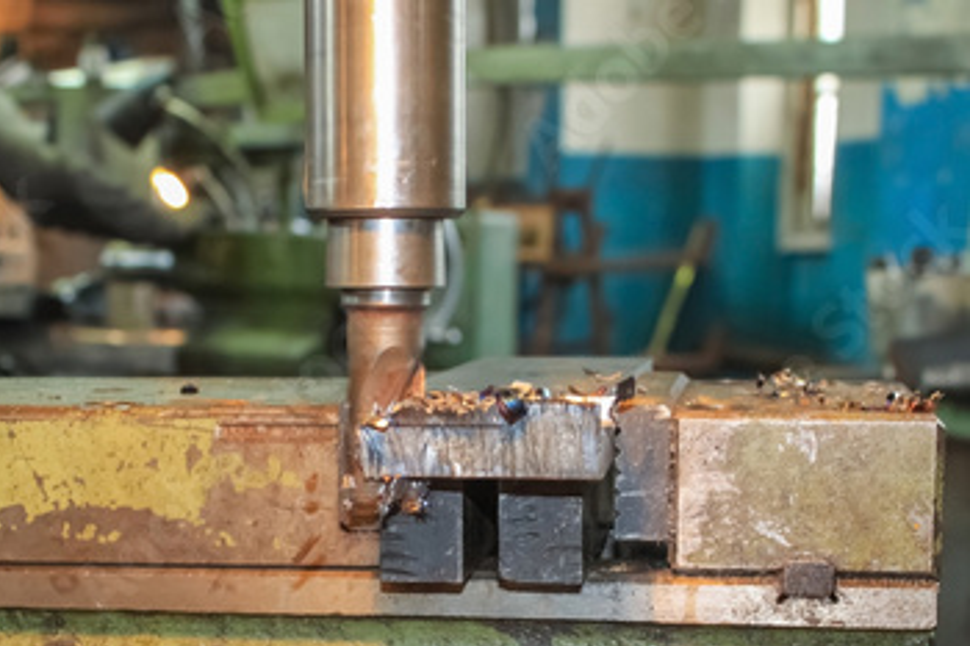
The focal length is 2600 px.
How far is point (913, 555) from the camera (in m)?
1.226
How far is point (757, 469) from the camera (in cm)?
123.5
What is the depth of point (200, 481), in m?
1.290
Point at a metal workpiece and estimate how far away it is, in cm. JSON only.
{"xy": [503, 422], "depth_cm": 117.9}
